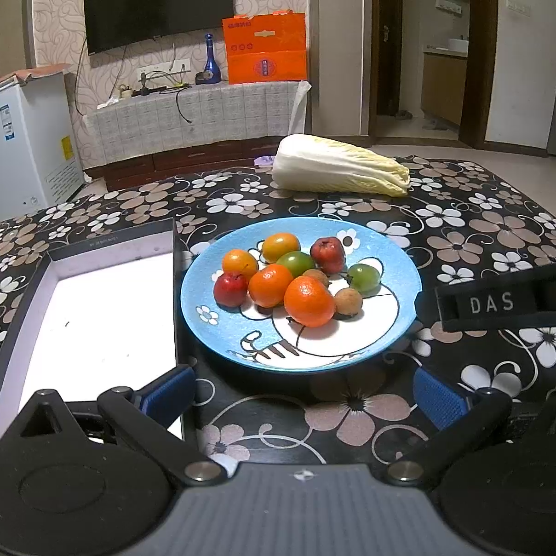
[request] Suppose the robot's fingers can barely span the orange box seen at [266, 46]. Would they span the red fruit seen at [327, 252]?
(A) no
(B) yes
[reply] B
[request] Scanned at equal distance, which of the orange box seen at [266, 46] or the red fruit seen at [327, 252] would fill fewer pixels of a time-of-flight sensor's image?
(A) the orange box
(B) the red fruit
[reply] B
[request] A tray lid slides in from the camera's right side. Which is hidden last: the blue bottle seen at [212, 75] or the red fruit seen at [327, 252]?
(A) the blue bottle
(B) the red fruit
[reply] A
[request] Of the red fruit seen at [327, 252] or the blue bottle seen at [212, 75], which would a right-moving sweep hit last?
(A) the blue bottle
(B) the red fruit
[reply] B
